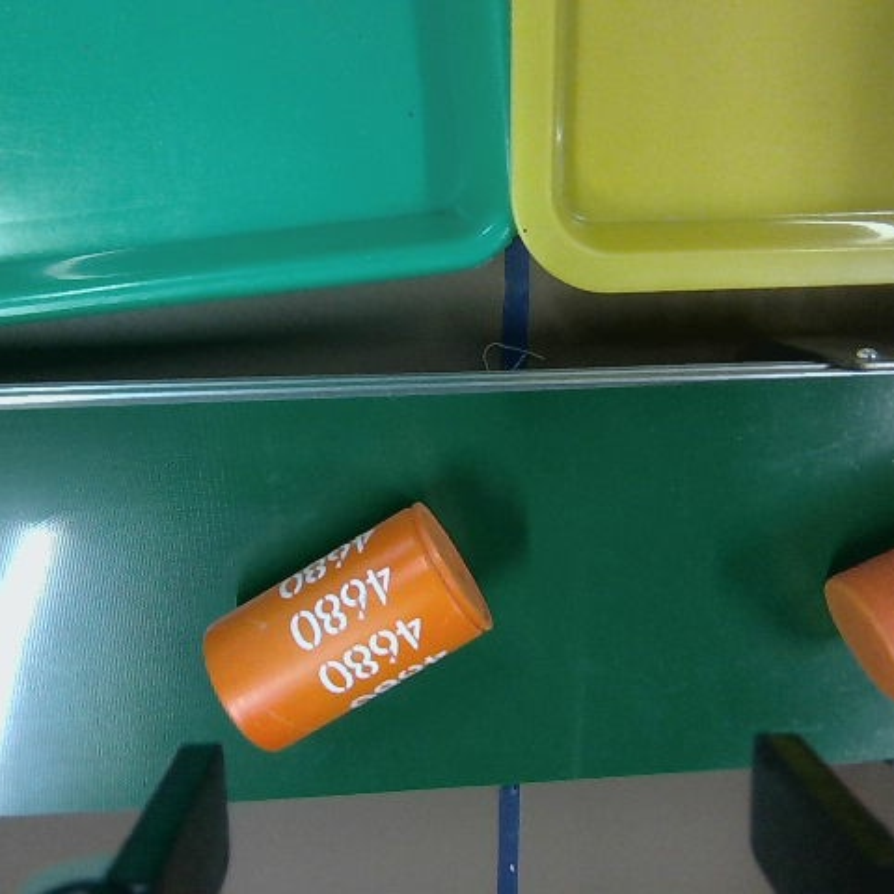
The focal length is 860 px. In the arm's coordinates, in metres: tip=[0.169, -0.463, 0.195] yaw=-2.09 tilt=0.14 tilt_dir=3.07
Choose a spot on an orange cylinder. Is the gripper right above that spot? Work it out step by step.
Orange cylinder: pixel (388, 604)
Where the gripper would land: (442, 584)
Error right in the image ≈ -0.016 m
Error up in the image ≈ -0.007 m
Image right, in the arm's axes = (cos(yaw), sin(yaw)) = (cos(-2.09), sin(-2.09)) = (-0.496, -0.868)
Image up, in the arm's axes = (-sin(yaw), cos(yaw)) = (0.868, -0.496)
Move = error right × image right + error up × image up = -0.016 × (-0.496, -0.868) + (-0.007) × (0.868, -0.496) = (0.002, 0.017) m
New position = tip + move = (0.169, -0.463) + (0.002, 0.017) = (0.171, -0.446) m
Length of the move = √(0.002² + 0.017²) = 0.017 m
Lined up (within 0.02 m)? 0.017 < 0.02, so yes
